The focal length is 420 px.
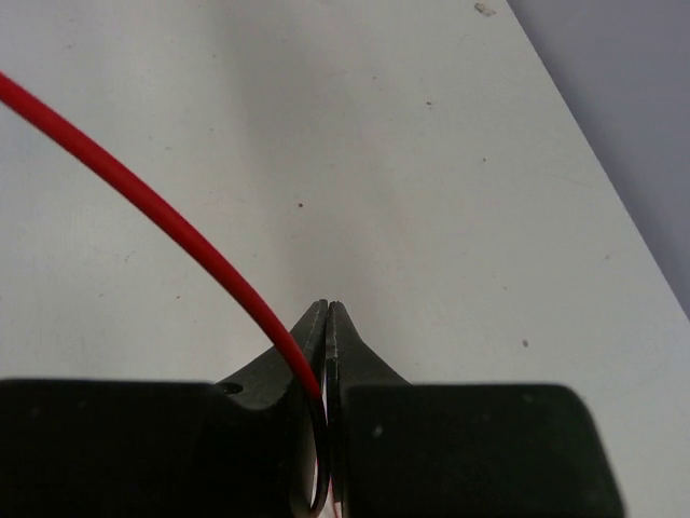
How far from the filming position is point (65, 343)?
300mm

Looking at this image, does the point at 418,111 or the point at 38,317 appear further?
the point at 418,111

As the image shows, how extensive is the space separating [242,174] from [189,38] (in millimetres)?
172

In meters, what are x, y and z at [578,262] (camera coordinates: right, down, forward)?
(0.251, -0.003, 0.451)

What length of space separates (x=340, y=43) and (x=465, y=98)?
6.35 inches

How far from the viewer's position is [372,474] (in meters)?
0.031

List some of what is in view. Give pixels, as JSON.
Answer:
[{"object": "cord", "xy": [151, 205]}]

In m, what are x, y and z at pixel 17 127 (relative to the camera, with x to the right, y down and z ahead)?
(-0.276, -0.116, 0.351)

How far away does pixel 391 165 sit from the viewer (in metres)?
0.437

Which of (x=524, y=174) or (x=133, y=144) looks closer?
(x=133, y=144)

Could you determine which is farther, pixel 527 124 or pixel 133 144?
pixel 527 124

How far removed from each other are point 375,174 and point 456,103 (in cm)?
15.8

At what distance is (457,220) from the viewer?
431 millimetres

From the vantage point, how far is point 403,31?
52.3cm

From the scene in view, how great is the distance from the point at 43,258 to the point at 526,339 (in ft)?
1.366

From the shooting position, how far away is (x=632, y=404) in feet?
1.313

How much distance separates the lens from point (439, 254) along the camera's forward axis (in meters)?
0.410

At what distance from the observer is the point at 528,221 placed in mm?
455
